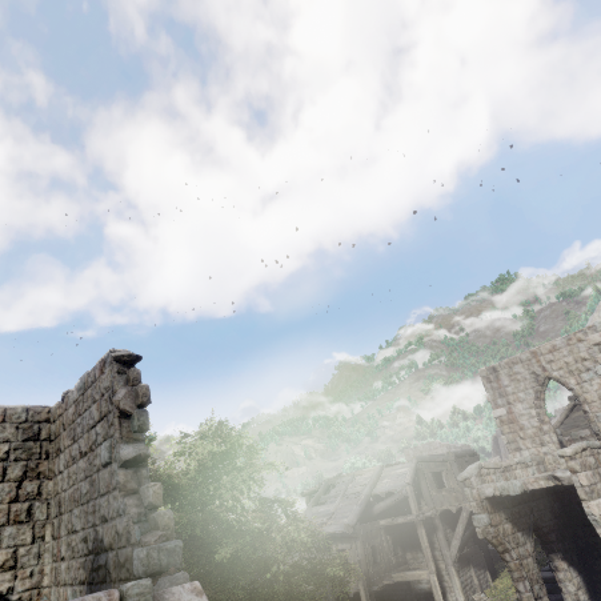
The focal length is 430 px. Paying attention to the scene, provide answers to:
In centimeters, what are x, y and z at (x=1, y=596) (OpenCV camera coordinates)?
(-567, 564, 766)

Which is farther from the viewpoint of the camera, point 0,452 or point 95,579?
point 0,452

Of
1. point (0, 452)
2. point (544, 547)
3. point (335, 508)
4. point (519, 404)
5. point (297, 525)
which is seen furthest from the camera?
point (335, 508)

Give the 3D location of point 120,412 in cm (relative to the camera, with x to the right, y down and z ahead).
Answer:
(-299, 189, 692)

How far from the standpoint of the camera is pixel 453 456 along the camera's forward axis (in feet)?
81.5

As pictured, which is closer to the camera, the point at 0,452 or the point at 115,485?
the point at 115,485

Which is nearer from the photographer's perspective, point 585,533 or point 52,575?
point 52,575

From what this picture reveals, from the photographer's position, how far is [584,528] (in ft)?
55.8

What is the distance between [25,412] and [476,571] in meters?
27.1

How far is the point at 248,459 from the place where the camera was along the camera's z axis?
1617cm

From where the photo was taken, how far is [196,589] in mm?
4940

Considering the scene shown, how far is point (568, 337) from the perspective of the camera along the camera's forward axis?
18692 millimetres

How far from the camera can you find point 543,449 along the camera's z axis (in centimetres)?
1874

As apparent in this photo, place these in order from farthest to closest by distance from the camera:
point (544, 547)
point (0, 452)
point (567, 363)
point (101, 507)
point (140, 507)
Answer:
point (567, 363), point (544, 547), point (0, 452), point (101, 507), point (140, 507)

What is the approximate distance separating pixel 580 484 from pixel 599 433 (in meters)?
5.16

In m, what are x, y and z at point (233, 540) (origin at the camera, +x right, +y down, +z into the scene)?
(-1.71, 6.18, 10.48)

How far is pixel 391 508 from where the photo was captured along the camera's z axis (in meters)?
24.0

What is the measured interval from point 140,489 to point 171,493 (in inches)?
239

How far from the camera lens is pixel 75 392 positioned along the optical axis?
872 centimetres

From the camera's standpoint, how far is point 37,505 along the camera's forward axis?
8.68 meters

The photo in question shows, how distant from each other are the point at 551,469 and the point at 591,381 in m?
4.22

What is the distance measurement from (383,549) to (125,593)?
23.0 meters

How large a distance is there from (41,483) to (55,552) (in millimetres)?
1528
